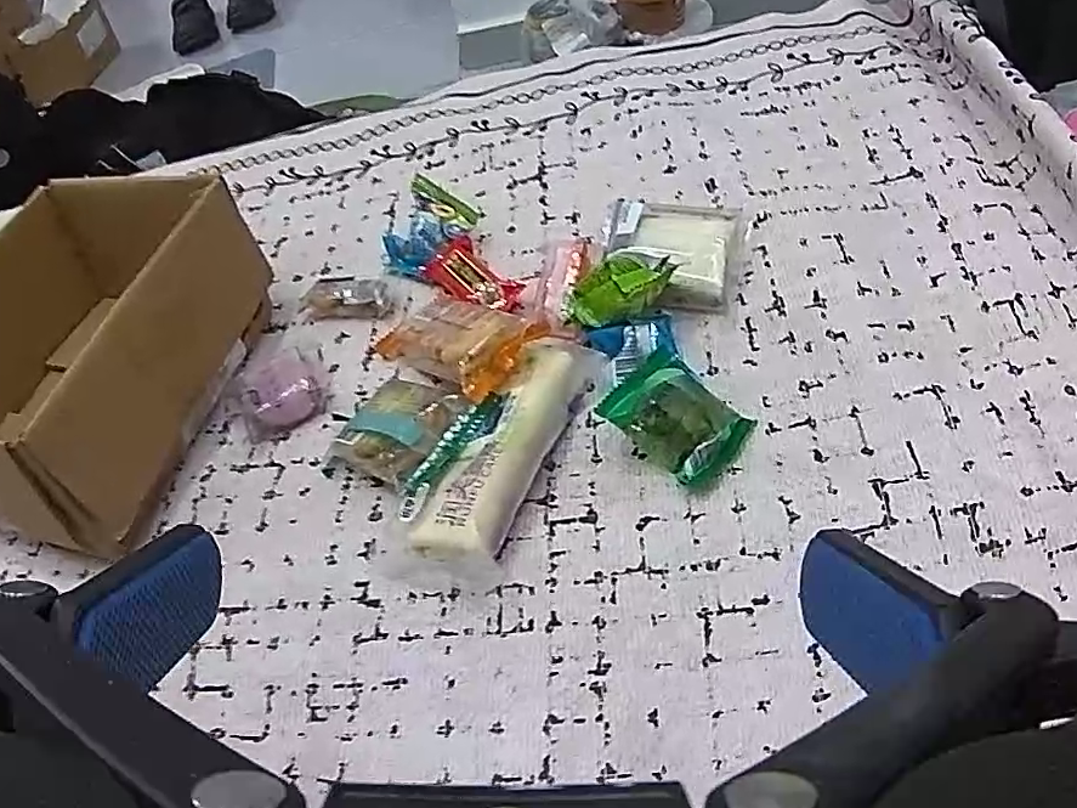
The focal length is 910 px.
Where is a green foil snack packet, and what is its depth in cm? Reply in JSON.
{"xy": [661, 405], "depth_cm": 37.9}
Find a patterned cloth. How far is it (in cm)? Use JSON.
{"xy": [978, 366], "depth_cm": 37.8}
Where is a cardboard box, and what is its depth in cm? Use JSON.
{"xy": [154, 267], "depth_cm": 43.5}
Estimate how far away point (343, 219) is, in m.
0.598
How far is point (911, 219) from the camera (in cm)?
45.6
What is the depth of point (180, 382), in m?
0.452
